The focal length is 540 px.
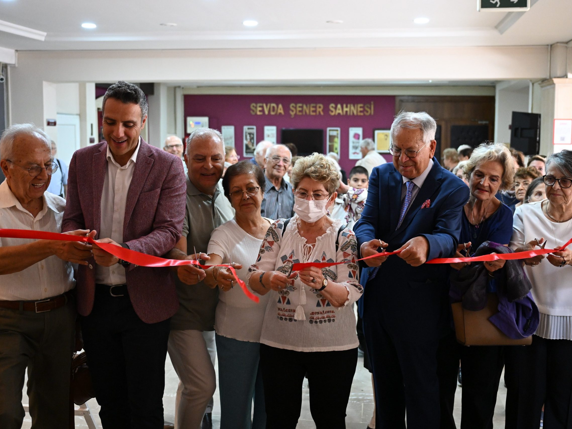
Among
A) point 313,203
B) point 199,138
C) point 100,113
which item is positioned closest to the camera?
point 313,203

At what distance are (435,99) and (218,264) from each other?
41.8ft

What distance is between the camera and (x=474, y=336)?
2.55 m

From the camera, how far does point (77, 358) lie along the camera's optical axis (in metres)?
2.84

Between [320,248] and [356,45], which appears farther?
[356,45]

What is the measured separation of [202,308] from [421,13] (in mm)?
5662

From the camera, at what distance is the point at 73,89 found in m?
10.7

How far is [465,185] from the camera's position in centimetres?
246

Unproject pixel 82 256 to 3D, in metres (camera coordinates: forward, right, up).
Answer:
(2.25, -0.85, -0.18)

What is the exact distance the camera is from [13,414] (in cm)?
240

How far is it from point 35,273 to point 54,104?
8066mm

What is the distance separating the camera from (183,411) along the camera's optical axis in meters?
2.81

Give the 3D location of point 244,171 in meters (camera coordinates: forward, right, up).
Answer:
(2.67, -0.20, 0.21)

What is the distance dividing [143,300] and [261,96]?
1259cm

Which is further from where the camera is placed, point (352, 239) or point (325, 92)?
point (325, 92)

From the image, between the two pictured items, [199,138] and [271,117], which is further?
[271,117]

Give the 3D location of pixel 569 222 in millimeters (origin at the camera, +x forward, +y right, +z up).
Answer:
(2656, 1400, -40)

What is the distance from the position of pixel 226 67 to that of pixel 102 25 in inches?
80.6

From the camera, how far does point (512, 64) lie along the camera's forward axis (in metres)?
8.49

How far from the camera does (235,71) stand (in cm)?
897

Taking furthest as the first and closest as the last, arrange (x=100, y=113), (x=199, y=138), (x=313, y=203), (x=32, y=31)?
(x=100, y=113), (x=32, y=31), (x=199, y=138), (x=313, y=203)

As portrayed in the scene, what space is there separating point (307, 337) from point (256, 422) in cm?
78

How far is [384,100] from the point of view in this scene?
14.3 metres
